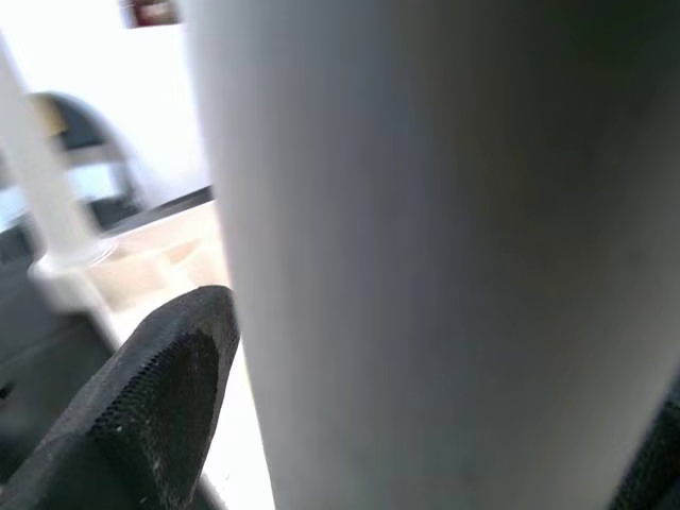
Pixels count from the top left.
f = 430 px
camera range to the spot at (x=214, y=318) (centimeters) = 8
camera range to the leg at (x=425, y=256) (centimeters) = 5
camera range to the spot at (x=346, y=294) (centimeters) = 5
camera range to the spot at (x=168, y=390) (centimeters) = 7
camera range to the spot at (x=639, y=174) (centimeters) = 4
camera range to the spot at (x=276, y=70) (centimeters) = 4
